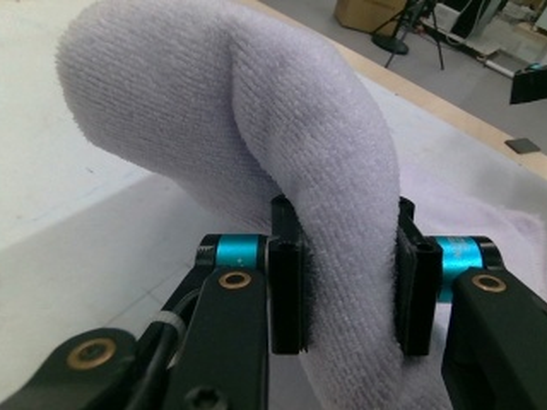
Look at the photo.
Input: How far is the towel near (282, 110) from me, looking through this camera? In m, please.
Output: Around 0.080 meters
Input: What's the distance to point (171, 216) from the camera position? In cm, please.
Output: Around 18.1 centimeters
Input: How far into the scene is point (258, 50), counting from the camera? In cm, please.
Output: Around 8.0 centimeters
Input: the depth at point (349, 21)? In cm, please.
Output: Around 248.5 centimeters
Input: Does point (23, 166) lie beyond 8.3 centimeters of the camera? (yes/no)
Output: Yes
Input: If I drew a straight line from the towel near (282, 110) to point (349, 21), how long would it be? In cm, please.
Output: Around 275.1 centimeters
